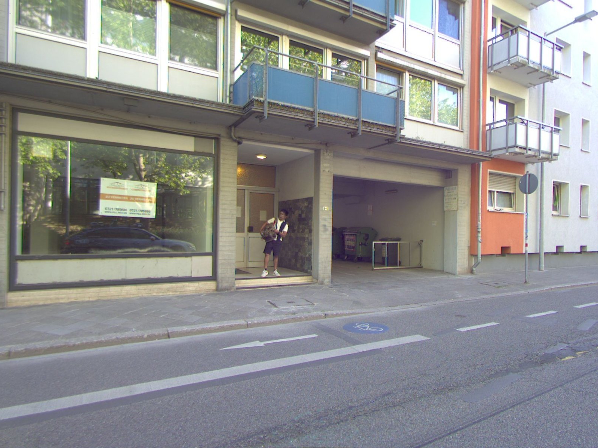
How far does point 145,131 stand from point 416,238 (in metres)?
9.75

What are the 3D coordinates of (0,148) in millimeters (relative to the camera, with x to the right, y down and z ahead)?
(-5054, -1238, 6533)

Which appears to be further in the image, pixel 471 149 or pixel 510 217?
pixel 510 217

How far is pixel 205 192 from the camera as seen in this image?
878 cm

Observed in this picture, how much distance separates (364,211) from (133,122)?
430 inches

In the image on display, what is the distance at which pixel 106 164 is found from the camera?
12695 mm

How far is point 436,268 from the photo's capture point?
12.2 metres

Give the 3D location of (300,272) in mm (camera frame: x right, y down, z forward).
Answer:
(56, 1209, 9585)

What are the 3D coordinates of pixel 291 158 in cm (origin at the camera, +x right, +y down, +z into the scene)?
(-20, -182, 1068)

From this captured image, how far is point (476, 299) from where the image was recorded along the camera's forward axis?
26.5 feet

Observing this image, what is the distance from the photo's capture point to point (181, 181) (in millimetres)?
11849

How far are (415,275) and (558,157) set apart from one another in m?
8.85

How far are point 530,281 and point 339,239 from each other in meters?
7.92

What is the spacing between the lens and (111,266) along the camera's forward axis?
291 inches

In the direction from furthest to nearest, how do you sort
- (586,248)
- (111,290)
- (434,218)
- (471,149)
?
(586,248), (434,218), (471,149), (111,290)

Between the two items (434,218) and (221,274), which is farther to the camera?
(434,218)

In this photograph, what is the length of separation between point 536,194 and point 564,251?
11.1 ft

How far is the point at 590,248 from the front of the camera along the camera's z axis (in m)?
16.1

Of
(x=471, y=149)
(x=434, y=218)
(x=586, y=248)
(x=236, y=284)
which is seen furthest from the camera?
(x=586, y=248)

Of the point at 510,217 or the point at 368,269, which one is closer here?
the point at 368,269

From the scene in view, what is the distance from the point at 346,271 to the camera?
11208 millimetres

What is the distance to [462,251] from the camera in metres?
12.0

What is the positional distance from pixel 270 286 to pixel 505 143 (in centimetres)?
873
